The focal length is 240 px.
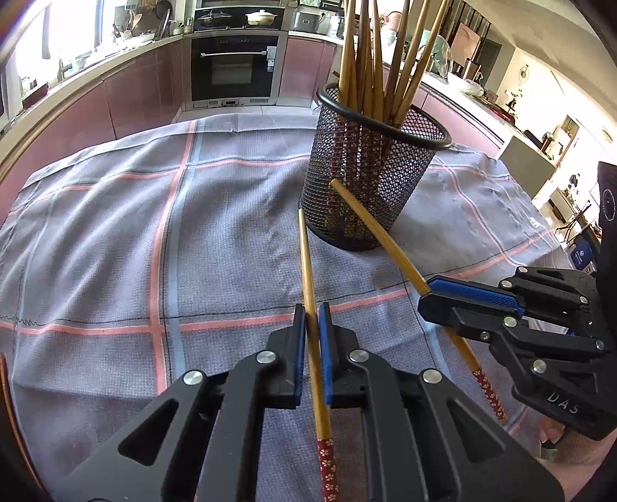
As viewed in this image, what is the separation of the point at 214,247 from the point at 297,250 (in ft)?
0.18

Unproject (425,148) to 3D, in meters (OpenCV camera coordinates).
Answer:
(0.059, -0.052, 0.104)

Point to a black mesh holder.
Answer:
[370, 181]

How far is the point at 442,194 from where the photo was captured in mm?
245

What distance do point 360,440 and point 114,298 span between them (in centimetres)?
16.7

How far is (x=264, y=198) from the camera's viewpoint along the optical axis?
0.587 ft

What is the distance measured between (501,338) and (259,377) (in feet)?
0.32

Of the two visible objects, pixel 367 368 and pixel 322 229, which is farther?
pixel 322 229

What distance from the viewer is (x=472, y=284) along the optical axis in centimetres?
10.2

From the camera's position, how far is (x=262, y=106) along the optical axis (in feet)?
6.20

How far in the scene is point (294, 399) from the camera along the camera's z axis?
0.07 metres

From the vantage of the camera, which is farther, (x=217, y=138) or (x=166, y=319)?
(x=217, y=138)

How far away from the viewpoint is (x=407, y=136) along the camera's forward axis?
0.316 feet

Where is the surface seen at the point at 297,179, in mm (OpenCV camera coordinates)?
(-12, -61, 199)

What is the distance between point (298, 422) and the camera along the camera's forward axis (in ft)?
0.32

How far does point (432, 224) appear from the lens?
20.6cm

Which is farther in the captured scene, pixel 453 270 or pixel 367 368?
pixel 453 270

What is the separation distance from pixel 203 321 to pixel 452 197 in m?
0.28

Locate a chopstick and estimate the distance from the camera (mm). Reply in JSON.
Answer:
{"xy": [306, 262], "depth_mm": 140}
